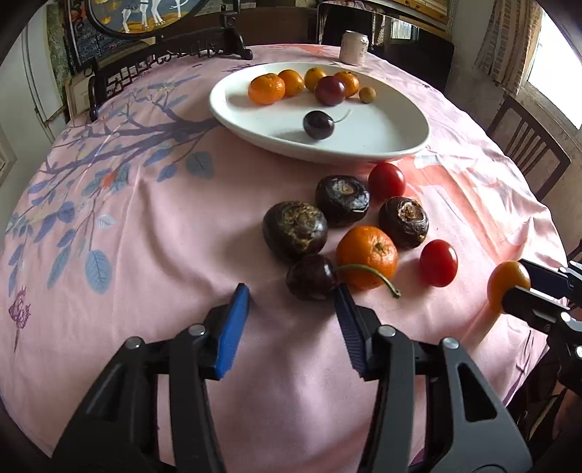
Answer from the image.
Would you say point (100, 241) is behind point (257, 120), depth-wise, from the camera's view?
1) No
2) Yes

1) No

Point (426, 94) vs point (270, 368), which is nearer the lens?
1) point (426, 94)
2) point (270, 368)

2) point (270, 368)

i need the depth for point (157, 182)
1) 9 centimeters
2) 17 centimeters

2) 17 centimeters

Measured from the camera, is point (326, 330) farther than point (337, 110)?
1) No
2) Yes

1) No

